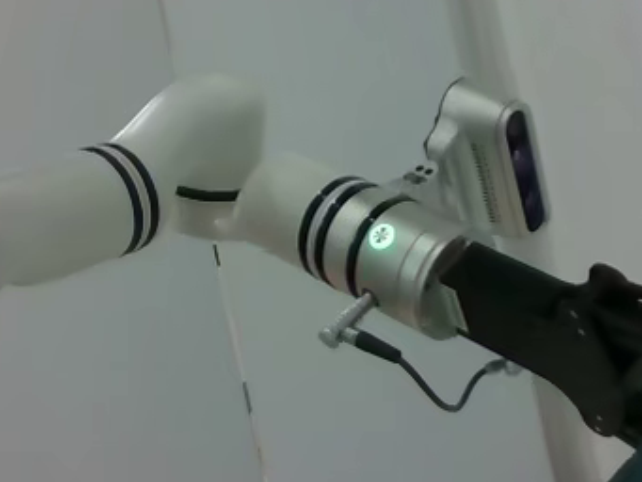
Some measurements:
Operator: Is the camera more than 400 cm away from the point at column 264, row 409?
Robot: no
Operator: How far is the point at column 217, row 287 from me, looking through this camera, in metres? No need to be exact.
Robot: Depth: 1.65 m.
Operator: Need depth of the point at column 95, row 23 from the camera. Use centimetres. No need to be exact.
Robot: Somewhere near 168 cm.
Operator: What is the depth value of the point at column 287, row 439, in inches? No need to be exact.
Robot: It's about 64 in away.
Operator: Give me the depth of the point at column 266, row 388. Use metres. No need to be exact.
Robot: 1.63 m, roughly.
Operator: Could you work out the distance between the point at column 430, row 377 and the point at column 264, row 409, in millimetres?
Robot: They're about 243 mm apart.
